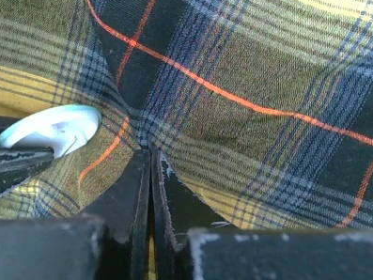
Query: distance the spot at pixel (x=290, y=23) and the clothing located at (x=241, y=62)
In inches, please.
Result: 0.7
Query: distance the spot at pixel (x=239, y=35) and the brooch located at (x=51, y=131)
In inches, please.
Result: 2.8
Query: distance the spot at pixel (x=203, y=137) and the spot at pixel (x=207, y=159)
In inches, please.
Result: 0.3
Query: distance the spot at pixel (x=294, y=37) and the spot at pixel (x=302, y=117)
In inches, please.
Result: 1.0
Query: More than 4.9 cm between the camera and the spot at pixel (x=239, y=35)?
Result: Yes.
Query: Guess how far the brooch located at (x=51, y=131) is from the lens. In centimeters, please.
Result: 12.7
